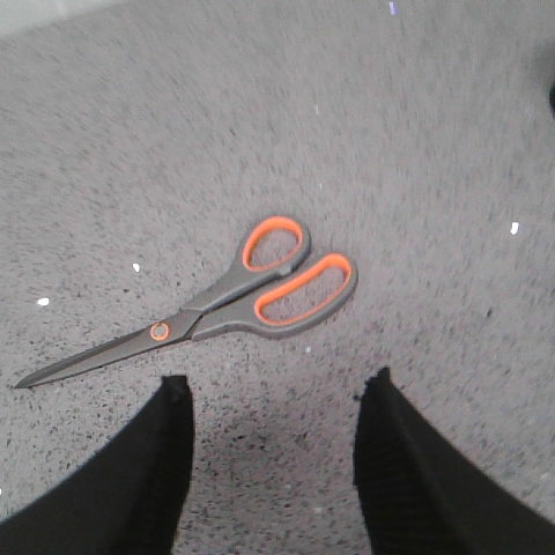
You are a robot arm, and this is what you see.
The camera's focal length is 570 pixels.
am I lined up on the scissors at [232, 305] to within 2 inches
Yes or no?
No
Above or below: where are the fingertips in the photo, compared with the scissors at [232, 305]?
Below
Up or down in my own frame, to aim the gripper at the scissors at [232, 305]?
Down
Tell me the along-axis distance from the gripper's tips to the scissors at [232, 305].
7.8 inches
